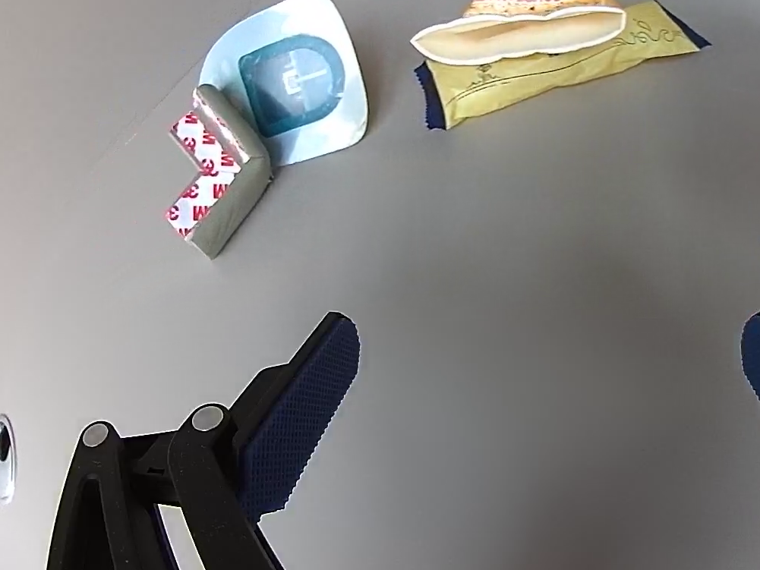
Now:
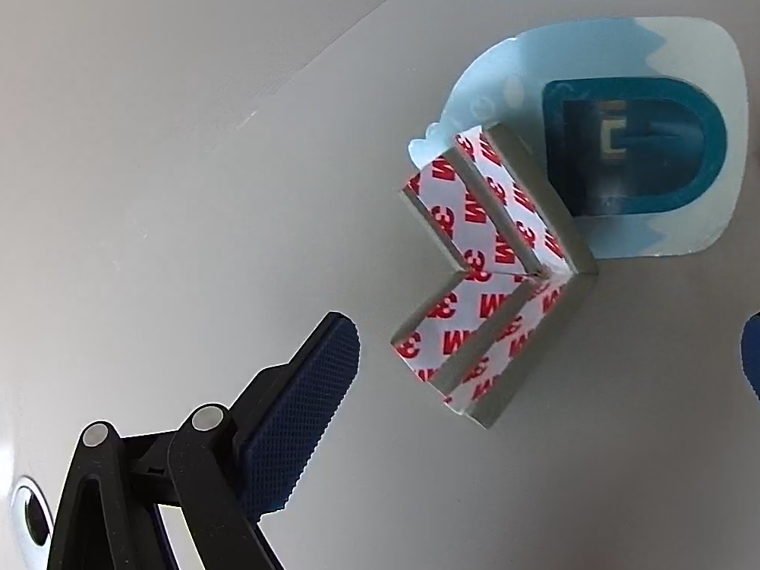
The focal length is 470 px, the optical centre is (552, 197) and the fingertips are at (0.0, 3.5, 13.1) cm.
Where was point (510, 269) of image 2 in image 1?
[231, 169]
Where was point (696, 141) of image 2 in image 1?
[328, 69]
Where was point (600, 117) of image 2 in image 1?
[277, 71]
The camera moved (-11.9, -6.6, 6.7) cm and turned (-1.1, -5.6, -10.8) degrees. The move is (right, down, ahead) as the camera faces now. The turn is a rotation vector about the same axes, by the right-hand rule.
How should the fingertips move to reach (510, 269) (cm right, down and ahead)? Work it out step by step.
In image 1: (231, 169)
Lens distortion: too large to triangulate
Depth by eye ≈ 13.4 cm
Right of the camera = (x - centre x) · depth / focal length = (510 - 552) · 13.4 / 470 = -1.2 cm
Down from the camera = (y - centre y) · depth / focal length = (269 - 197) · 13.4 / 470 = 2.1 cm
Offset = (right, down, depth) - fingertips = (-1.2, 2.1, 13.4) - (0.0, 3.5, 13.1) = (-1.2, -1.4, 0.3) cm
Between the fingers? maybe
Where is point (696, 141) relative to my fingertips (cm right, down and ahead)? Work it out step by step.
In image 1: (328, 69)
Lens distortion: too large to triangulate
Depth by eye ≈ 13.9 cm
Right of the camera = (x - centre x) · depth / focal length = (696 - 552) · 13.9 / 470 = 4.3 cm
Down from the camera = (y - centre y) · depth / focal length = (141 - 197) · 13.9 / 470 = -1.7 cm
Offset = (right, down, depth) - fingertips = (4.3, -1.7, 13.9) - (0.0, 3.5, 13.1) = (4.3, -5.2, 0.8) cm
Between the fingers? no
